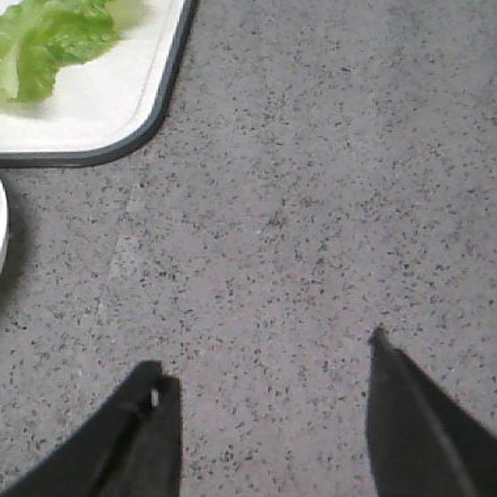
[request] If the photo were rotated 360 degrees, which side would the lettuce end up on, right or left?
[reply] left
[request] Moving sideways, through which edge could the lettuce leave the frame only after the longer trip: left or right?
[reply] right
